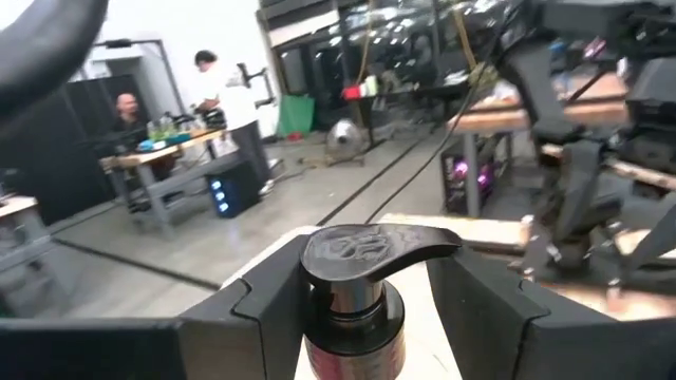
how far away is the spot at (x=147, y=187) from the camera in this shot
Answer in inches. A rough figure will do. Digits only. 127
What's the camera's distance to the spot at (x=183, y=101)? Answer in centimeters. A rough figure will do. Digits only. 463
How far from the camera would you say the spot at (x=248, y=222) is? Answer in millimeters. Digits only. 3393
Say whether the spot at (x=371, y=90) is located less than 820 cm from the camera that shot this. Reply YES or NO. YES.
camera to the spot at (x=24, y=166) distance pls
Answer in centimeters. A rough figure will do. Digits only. 398
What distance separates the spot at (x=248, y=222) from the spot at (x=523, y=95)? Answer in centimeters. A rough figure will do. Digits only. 314
